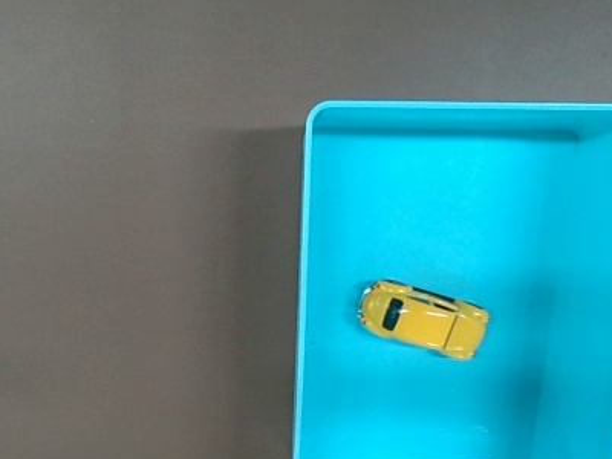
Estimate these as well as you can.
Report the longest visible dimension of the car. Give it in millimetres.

About 102 millimeters

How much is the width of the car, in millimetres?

About 47 millimeters

